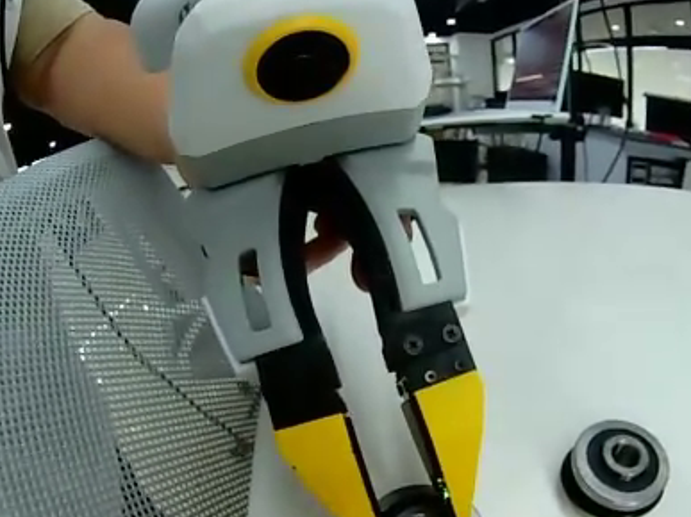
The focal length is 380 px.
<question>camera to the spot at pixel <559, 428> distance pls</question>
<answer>135 millimeters.</answer>
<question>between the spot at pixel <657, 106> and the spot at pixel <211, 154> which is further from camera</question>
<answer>The spot at pixel <657, 106>.</answer>
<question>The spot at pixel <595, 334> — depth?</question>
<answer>190 millimeters.</answer>
